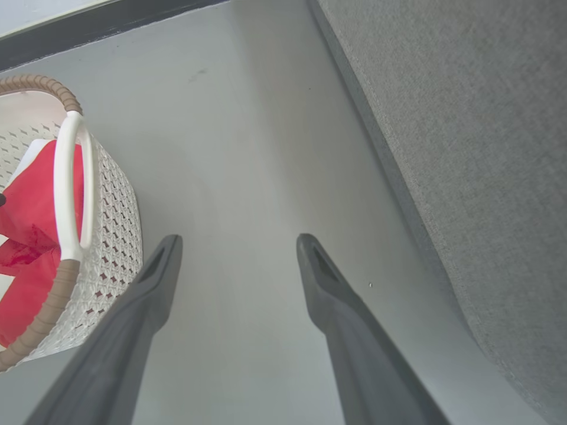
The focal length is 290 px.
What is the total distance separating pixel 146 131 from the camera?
0.366m

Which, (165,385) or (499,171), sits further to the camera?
(165,385)

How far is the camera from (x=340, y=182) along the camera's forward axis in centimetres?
33.5

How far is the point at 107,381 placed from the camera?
0.170 ft

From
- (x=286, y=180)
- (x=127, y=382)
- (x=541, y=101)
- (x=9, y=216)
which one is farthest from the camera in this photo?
(x=286, y=180)

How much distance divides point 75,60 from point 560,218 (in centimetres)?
56.7

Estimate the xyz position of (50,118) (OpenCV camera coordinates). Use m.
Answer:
(-0.204, -0.084, 0.232)

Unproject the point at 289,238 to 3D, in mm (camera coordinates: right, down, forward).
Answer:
(6, 29, 315)

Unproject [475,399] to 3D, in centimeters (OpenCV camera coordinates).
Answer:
(17.6, 17.1, 25.9)

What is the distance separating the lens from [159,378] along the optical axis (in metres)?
0.264

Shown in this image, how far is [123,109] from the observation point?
379mm

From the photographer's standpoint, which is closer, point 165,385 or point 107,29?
point 165,385

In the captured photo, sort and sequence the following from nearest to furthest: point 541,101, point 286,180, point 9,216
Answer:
1. point 541,101
2. point 9,216
3. point 286,180

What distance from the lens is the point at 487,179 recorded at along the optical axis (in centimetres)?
14.0

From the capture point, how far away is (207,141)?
359 millimetres

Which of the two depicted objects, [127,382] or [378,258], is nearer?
[127,382]

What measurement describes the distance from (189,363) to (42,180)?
21.8cm

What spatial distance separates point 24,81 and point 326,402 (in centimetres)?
38.2

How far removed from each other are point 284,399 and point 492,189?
0.243m

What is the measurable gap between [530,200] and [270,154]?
10.40 inches

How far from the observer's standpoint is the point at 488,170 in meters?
0.138

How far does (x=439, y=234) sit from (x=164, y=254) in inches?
6.38

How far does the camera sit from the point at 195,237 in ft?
1.039
